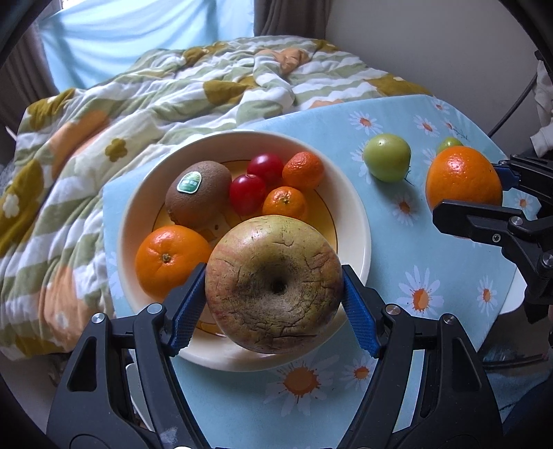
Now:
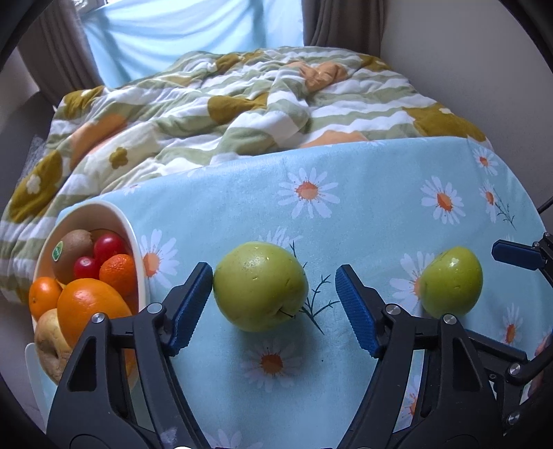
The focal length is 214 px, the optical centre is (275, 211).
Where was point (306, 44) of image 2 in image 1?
[257, 34]
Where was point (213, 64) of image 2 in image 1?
[181, 58]
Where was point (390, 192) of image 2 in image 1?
[401, 123]
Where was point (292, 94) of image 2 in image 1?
[277, 75]
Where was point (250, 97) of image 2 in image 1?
[235, 81]
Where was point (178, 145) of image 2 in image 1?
[182, 127]
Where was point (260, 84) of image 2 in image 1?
[239, 70]
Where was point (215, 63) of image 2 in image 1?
[183, 56]
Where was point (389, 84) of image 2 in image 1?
[345, 62]
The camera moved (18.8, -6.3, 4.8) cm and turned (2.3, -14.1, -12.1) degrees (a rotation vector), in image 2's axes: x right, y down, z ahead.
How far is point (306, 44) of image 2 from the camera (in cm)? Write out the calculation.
Match in image 1: (257, 34)
Lens distortion: too large to triangulate
Depth by eye ≈ 99.4 cm
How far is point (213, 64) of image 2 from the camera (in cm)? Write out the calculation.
Match in image 1: (181, 58)
Lens distortion: too large to triangulate
Depth by eye ≈ 74.5 cm
